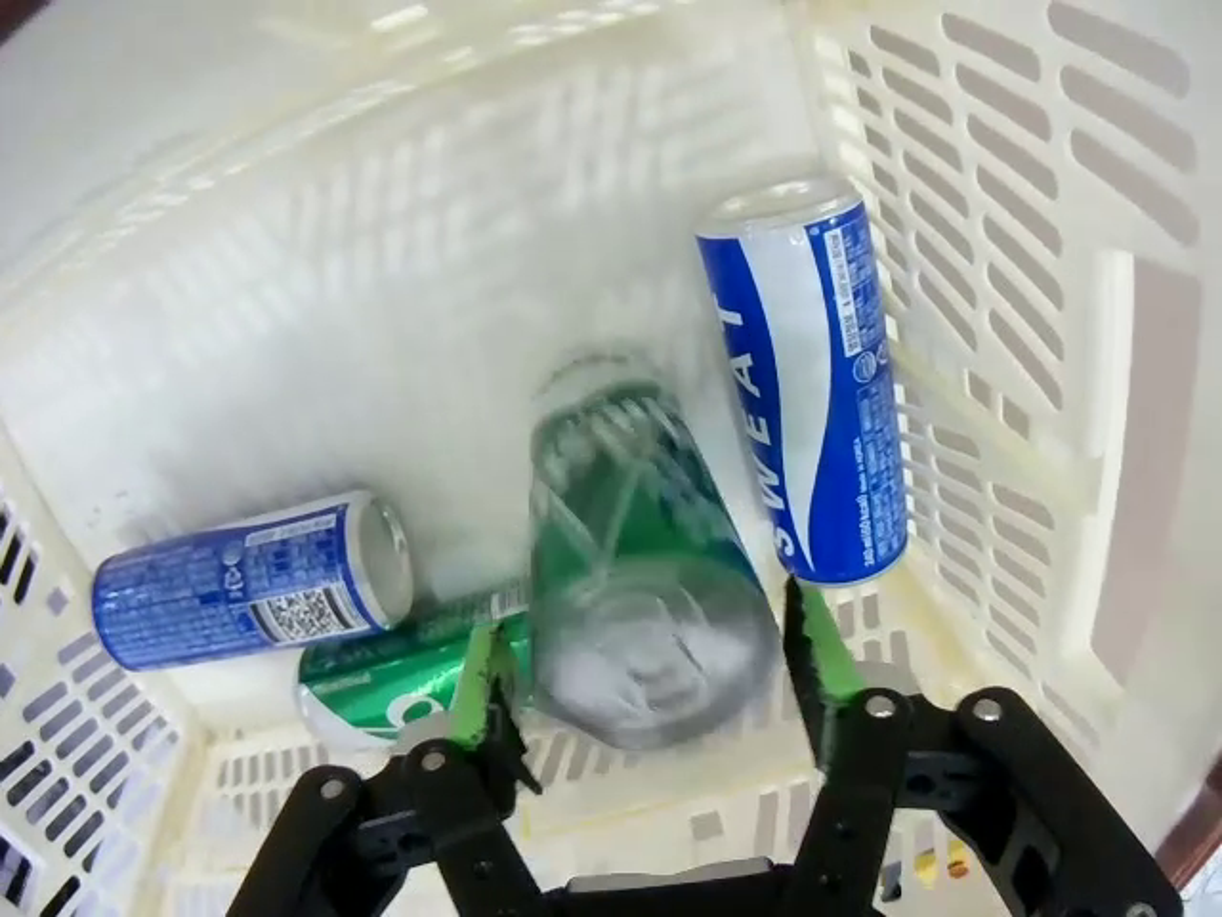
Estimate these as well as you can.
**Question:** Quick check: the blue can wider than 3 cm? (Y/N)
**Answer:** Y.

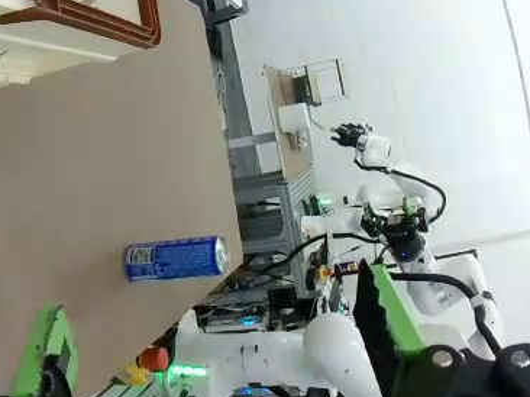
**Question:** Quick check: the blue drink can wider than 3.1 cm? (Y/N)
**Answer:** Y.

